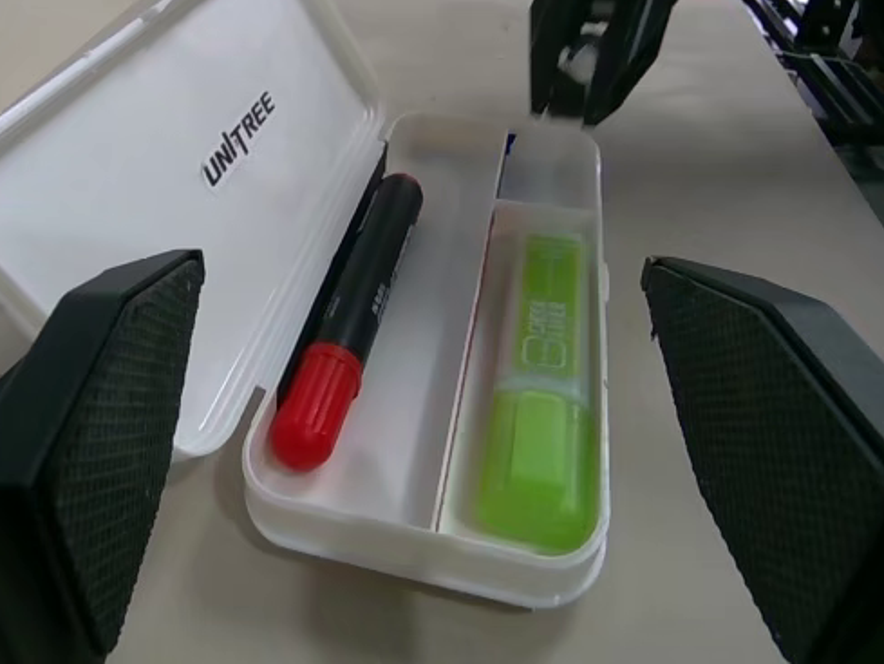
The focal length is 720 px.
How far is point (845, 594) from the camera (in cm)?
6.1
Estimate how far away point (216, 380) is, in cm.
17.8
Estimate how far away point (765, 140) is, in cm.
31.7
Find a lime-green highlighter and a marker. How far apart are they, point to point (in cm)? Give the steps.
Lime-green highlighter: at (541, 465), depth ≈ 16.4 cm
Marker: at (328, 382), depth ≈ 18.6 cm
Offset in the image plane ≈ 5.3 cm
Depth offset = 18.6 - 16.4 = 2.2 cm
Straight-line distance = √(offset in the image plane² + depth offset²) = √(5.3² + 2.2²) = 5.7 cm
